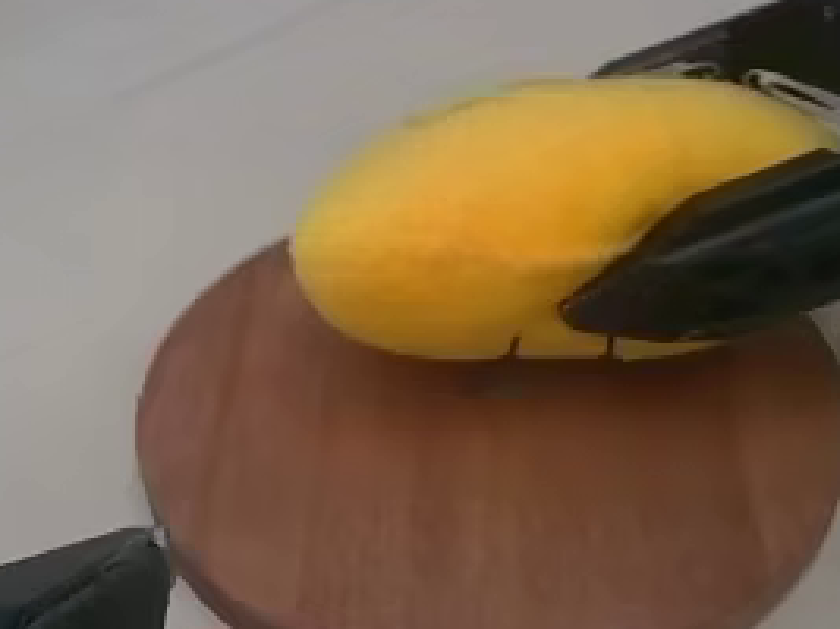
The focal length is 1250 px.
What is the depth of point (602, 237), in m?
0.211
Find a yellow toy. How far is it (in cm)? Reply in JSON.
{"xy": [445, 246], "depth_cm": 21.0}
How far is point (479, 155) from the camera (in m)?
0.211
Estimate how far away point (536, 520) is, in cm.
21.7
